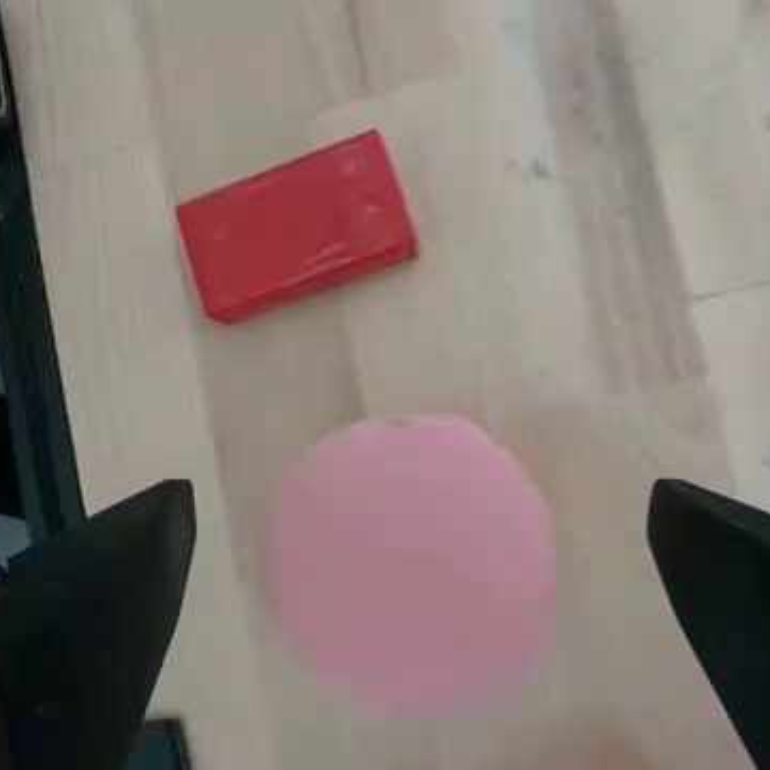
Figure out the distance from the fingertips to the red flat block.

105 millimetres

